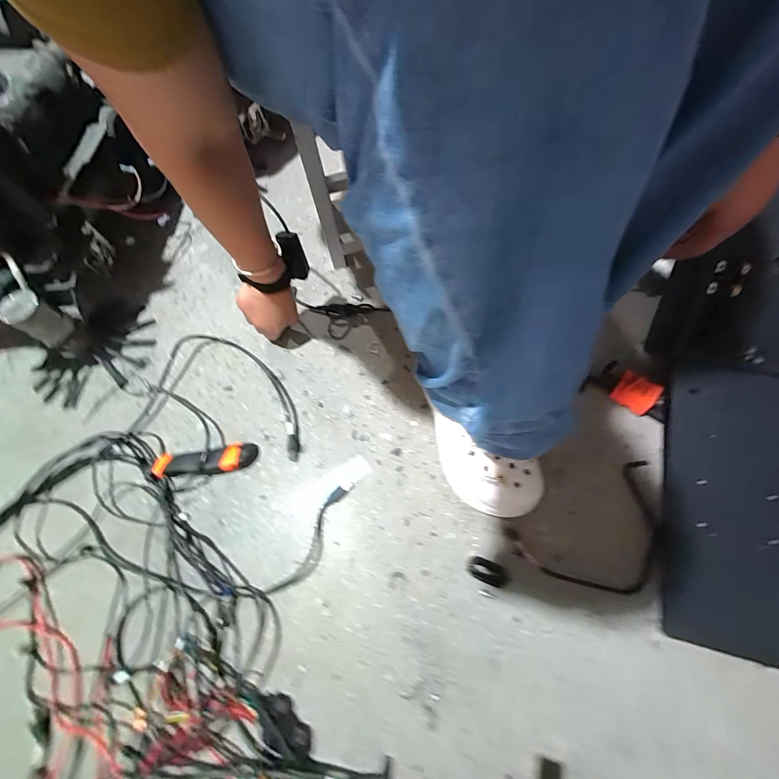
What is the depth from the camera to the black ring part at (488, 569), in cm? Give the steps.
Edges: (467, 563), (508, 581)
Real span across the line of sight ≈ 5.8 cm
Apparent span = sqrt((508 - 467)^2 + (581 - 563)^2) = 45 px
Focal length ≈ 330 px
Distance = focal length * real span / apparent span = 330 * 5.8 / 45 = 42.5 cm
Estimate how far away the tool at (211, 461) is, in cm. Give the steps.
Edges: (150, 470), (259, 454)
Real span across the line of sight ≈ 16.5 cm
Apparent span = sqrt((259 - 150)^2 + (470 - 454)^2) = 110 px
Distance = focal length * real span / apparent span = 330 * 16.5 / 110 = 49.5 cm
